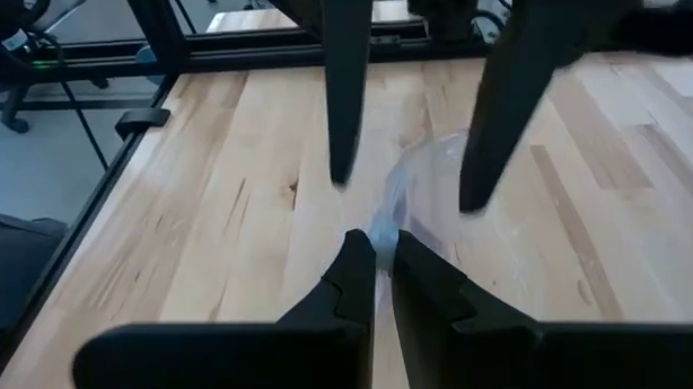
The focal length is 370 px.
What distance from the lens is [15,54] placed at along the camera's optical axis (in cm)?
49.5

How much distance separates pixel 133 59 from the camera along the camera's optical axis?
494mm

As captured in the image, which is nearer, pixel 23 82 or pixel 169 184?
pixel 169 184

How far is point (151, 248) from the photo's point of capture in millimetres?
308

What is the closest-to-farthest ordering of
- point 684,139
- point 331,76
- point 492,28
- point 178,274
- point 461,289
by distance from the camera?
1. point 461,289
2. point 331,76
3. point 178,274
4. point 684,139
5. point 492,28

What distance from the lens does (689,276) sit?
0.26 m

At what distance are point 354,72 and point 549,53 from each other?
1.94 inches

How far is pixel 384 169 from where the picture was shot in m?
0.35

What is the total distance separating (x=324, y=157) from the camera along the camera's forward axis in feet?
1.19

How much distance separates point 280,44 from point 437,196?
0.32 metres

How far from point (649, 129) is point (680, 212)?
104mm

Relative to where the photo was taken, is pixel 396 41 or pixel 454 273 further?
pixel 396 41

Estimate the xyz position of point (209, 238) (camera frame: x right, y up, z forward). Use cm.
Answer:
(-11.5, -3.7, 31.1)

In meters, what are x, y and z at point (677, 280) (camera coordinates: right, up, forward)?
(0.230, -0.060, 0.254)

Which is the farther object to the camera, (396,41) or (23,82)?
(23,82)

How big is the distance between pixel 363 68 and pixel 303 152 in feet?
0.92

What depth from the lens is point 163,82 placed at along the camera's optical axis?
480 mm

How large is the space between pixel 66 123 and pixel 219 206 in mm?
1779

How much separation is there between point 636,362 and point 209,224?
0.32 metres

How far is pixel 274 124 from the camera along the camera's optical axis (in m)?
0.40

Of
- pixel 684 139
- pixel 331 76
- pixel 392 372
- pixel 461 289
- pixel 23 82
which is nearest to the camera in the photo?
pixel 461 289

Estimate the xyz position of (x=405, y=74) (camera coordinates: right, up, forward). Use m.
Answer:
(0.072, 0.145, 0.447)

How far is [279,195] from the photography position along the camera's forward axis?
33.6 cm
